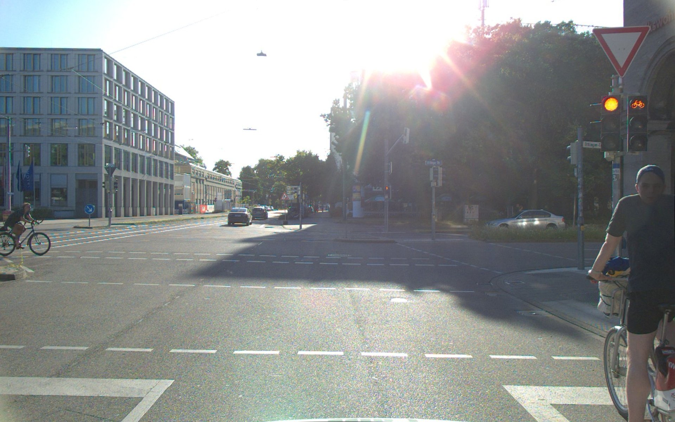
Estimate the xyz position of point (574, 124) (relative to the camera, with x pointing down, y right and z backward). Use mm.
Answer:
(-5724, 16696, -40885)

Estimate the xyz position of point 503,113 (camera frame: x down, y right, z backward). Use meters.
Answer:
(-6.85, 12.26, -43.44)

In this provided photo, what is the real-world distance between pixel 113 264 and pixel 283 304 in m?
7.31

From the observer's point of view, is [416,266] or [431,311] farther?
[416,266]

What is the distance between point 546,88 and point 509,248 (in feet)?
79.5

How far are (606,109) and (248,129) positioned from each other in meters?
49.4

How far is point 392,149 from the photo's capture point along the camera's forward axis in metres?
45.3

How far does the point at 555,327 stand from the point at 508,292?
337 centimetres

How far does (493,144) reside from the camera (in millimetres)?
42725

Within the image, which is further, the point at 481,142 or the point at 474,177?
the point at 474,177

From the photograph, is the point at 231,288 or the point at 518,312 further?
the point at 231,288

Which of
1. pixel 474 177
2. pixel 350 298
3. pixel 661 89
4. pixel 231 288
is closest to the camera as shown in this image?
pixel 350 298

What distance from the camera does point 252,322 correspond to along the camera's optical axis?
789cm

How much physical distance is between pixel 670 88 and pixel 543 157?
30.8 meters

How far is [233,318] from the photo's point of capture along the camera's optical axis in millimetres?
7984

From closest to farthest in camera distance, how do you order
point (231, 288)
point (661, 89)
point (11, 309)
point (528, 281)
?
point (11, 309) → point (231, 288) → point (528, 281) → point (661, 89)

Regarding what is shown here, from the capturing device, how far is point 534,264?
54.6 feet

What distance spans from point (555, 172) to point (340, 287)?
113 ft

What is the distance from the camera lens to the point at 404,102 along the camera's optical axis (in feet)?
166

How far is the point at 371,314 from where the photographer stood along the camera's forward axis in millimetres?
8542

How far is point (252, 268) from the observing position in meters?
14.6

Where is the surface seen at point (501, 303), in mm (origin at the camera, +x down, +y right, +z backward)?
(1604, 2770, -9938)

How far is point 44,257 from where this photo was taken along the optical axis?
16501 mm
